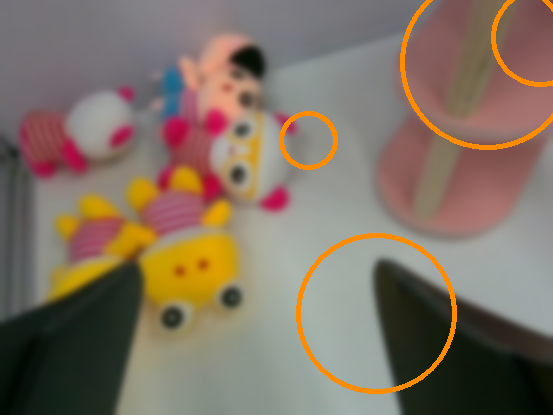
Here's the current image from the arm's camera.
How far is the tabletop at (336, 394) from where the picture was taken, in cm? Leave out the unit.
45.6

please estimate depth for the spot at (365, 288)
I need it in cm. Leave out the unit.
52.4

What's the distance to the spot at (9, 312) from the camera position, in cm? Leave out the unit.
56.9

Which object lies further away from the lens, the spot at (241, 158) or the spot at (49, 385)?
spot at (241, 158)

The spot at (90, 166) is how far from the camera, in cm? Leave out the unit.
68.7

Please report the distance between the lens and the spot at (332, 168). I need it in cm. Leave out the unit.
64.0

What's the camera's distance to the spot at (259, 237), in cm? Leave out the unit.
58.0

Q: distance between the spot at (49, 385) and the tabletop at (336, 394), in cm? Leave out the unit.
42.3

